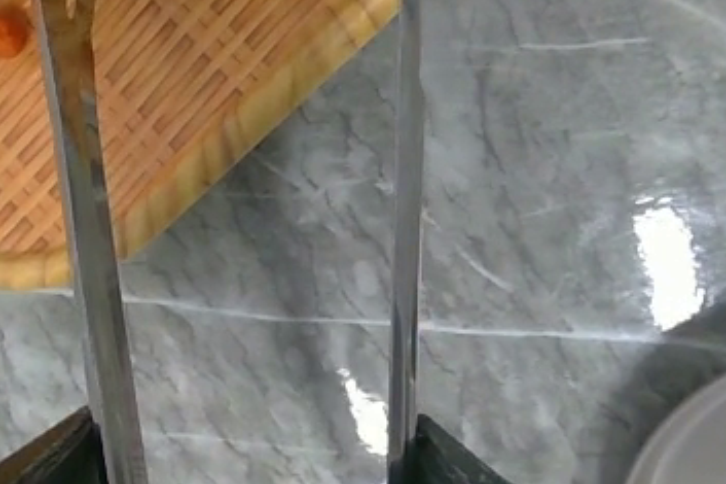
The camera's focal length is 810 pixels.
Query: For alignment with the woven orange tray at (x=212, y=40), would you move the gripper left or right?
Result: left
Query: Along the approach vector, what's the offset from the TCP to the woven orange tray at (x=212, y=40) (cm)? Number only.
Result: 10
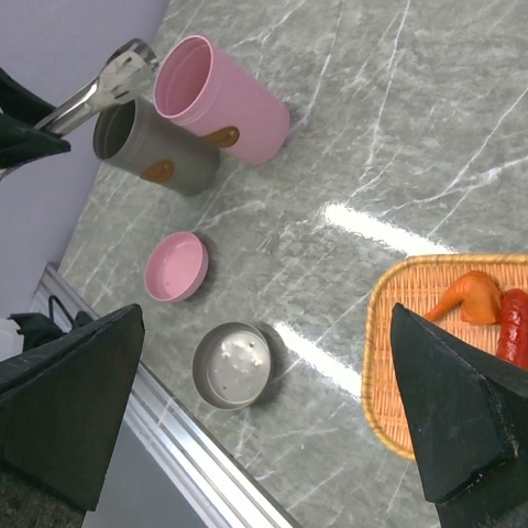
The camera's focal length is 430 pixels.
Query: For alignment with the pink cup at (x=207, y=94), would you move the gripper left or right?
Result: left
Query: Along the approach vector, what's the offset from the TCP to the pink cup at (x=207, y=94) (cm)? Number only.
Result: 38
